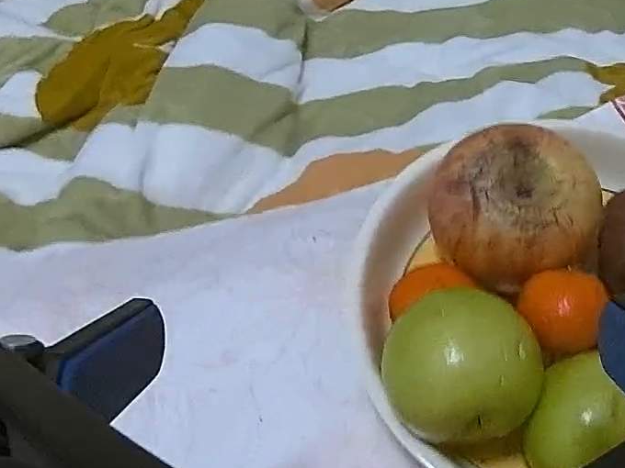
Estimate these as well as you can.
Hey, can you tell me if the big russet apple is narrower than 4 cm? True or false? false
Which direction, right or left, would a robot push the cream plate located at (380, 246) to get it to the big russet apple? right
